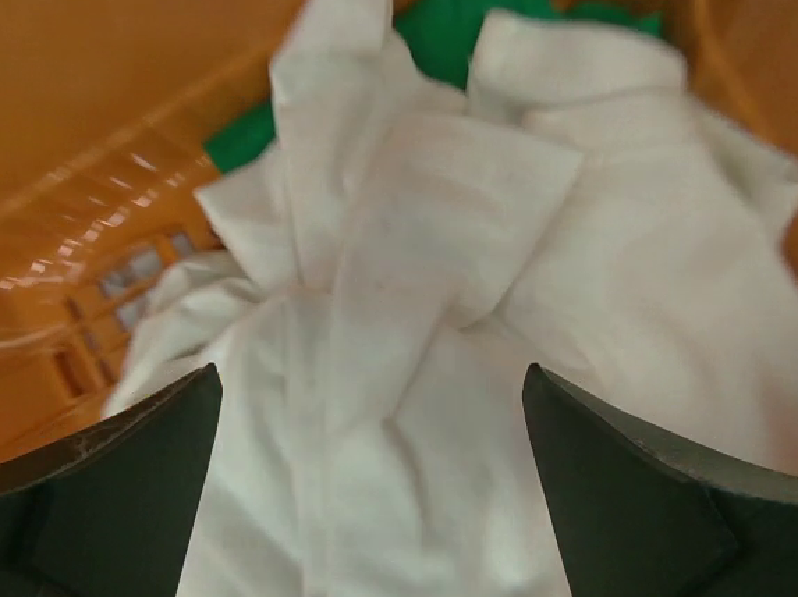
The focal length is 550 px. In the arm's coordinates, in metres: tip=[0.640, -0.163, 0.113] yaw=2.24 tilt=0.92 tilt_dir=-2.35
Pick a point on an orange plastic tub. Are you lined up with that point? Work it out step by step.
Orange plastic tub: at (82, 85)
Where the gripper would land, going straight down: (379, 375)
Error right in the picture ~ -0.092 m
Error up in the picture ~ 0.092 m
Picture right, in the arm's axes = (cos(yaw), sin(yaw)) = (cos(2.24), sin(2.24)) = (-0.620, 0.784)
Picture up, in the arm's axes = (-sin(yaw), cos(yaw)) = (-0.784, -0.620)
Move = error right * picture right + error up * picture up = -0.092 * (-0.620, 0.784) + 0.092 * (-0.784, -0.620) = (-0.015, -0.129) m
New position = tip + move = (0.640, -0.163) + (-0.015, -0.129) = (0.625, -0.292) m
Distance to move = sqrt((-0.015)**2 + (-0.129)**2) = 0.130 m
Lined up (within 0.02 m)? 0.130 >= 0.02, so no
